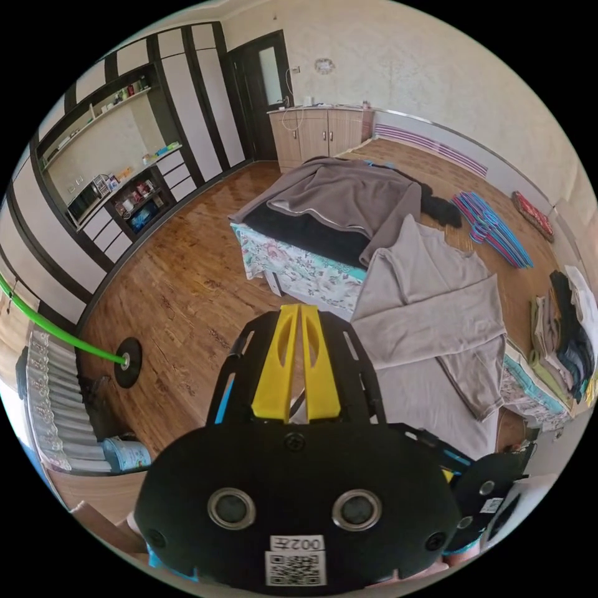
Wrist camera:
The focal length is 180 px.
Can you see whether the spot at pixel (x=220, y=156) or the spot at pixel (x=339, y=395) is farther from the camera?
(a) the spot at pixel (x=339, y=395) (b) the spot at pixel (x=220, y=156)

(b)

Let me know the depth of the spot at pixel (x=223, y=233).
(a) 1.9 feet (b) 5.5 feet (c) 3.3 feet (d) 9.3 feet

(b)

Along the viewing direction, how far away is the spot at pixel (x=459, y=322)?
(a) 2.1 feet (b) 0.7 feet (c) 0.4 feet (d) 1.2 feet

(d)

